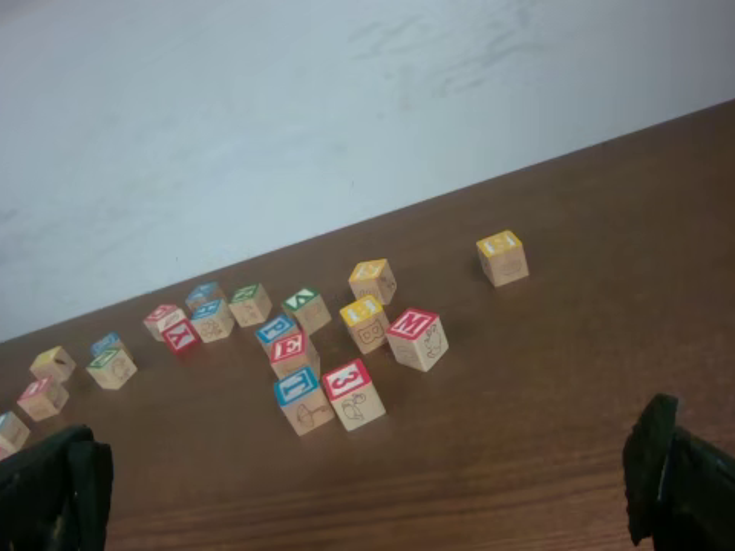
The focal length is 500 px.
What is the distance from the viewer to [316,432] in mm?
352

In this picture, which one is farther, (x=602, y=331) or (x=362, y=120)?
(x=362, y=120)

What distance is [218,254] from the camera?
2.185ft

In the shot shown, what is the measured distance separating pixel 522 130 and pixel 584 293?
26.9 cm

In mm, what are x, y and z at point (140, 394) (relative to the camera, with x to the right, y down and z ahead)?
(-223, 117, 475)

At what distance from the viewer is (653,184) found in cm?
47.0

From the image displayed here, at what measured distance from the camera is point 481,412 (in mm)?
317

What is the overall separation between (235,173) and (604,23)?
0.438 meters

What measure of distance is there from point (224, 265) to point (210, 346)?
0.193 m

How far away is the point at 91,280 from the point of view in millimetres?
690

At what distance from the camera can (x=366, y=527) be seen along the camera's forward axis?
0.276 metres

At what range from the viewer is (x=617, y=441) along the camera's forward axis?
0.269 metres

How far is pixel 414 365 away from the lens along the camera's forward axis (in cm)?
36.9

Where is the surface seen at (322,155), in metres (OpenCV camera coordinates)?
(-0.055, -0.144, 0.594)

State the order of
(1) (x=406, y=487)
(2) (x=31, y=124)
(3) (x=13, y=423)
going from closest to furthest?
(1) (x=406, y=487), (3) (x=13, y=423), (2) (x=31, y=124)

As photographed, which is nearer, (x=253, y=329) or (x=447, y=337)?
(x=447, y=337)

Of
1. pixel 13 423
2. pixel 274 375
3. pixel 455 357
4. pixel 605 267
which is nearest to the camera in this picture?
pixel 455 357

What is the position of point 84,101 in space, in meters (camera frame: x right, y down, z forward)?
(-0.332, -0.204, 0.565)

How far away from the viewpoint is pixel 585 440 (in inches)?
10.86

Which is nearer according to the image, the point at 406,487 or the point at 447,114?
the point at 406,487

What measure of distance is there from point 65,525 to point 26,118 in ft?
2.148

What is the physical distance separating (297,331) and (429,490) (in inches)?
7.39

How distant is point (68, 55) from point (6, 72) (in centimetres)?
8.1
